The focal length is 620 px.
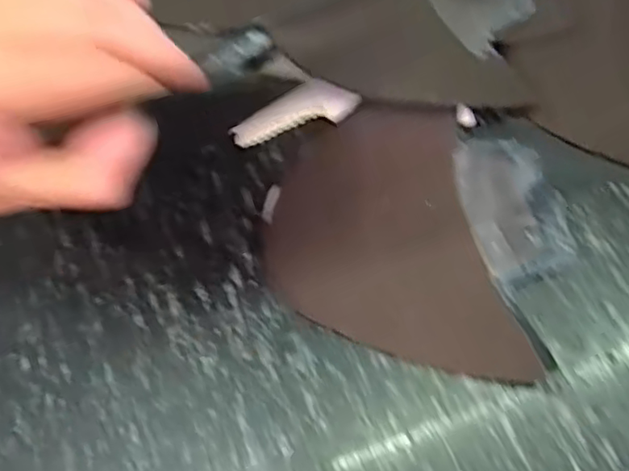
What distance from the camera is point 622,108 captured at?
0.350m

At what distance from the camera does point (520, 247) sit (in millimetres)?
323

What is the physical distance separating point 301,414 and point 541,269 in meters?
0.141

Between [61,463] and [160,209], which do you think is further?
[160,209]

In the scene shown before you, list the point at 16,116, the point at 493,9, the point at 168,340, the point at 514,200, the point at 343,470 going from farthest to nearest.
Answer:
the point at 493,9 → the point at 514,200 → the point at 168,340 → the point at 343,470 → the point at 16,116

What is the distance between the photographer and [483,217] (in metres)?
0.330

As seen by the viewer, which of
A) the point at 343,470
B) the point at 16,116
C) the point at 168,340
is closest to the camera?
the point at 16,116

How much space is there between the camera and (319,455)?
10.95 inches

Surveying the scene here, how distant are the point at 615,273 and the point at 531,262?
44 mm

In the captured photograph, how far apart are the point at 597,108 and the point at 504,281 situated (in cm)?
12.3

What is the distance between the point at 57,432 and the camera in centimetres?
28.3

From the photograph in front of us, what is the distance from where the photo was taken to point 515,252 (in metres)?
0.322

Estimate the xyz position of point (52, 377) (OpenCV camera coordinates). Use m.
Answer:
(-0.126, 0.068, 0.297)

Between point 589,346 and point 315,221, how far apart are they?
0.491ft

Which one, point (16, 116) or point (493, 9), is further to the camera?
point (493, 9)

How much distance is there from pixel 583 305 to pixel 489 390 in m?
0.067

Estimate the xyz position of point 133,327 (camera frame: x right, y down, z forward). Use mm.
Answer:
(-90, 46, 307)

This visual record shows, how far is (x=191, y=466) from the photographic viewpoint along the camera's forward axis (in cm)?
27.7

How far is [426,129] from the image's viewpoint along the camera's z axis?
0.348m

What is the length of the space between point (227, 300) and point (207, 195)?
64mm

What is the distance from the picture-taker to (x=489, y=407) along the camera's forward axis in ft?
0.939

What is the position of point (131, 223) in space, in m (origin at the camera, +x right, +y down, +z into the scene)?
(-0.099, -0.006, 0.335)

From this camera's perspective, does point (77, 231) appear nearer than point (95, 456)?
No
